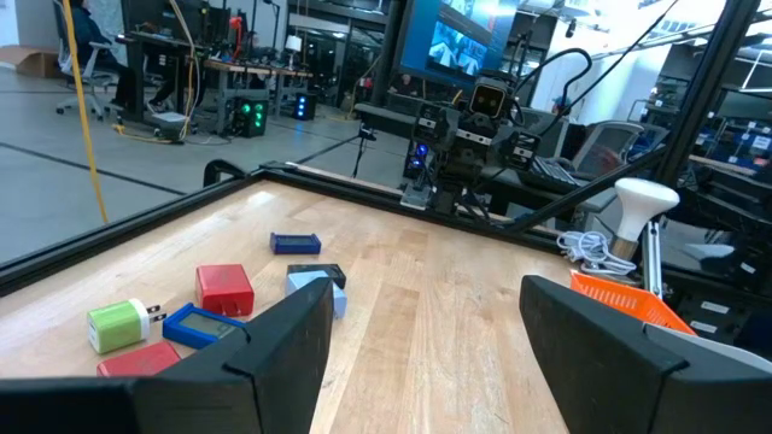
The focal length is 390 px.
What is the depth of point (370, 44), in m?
4.74
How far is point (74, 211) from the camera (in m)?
2.17
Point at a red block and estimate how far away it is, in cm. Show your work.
Location: (223, 288)
Edge pixels: (197, 290), (252, 290)
Size in the image = 252 − 197 = 55 px
Real size ≈ 5.1 cm
Depth = focal length × real size ÷ size in the image = 390 × 5.1 ÷ 55 = 36.2 cm
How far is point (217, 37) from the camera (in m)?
3.61
